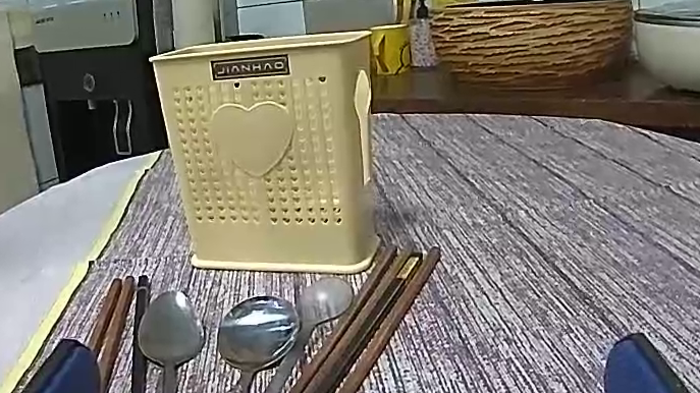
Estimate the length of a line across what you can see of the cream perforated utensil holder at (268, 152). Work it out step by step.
Physical size ≈ 13.4 cm
Opposite edges: (176, 165), (370, 151)
Apparent size = √((370 - 176)² + (165 - 151)²) = 195 px
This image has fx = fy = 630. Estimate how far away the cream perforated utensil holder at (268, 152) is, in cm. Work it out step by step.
Depth = focal length · physical size / apparent size = 630 · 13.4 / 195 = 43.3 cm
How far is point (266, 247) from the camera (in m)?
0.429
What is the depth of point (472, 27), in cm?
100.7
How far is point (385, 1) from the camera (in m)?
1.464
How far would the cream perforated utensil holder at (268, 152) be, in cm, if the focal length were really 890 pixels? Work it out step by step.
Depth = focal length · physical size / apparent size = 890 · 13.4 / 195 = 61.2 cm
